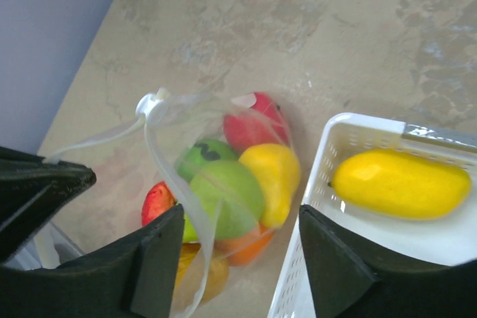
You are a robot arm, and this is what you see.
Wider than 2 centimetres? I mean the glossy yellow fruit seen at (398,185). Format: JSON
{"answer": true}

